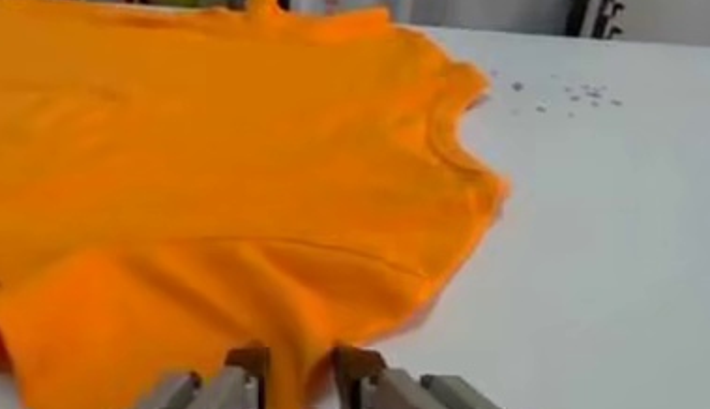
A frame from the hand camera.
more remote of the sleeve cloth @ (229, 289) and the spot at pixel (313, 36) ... spot at pixel (313, 36)
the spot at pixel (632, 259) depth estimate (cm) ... 30.7
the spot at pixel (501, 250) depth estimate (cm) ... 30.2
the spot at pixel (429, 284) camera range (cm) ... 26.2
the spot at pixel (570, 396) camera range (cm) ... 22.8
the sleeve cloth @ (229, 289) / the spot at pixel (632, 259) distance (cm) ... 19.0
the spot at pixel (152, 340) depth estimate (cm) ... 24.5
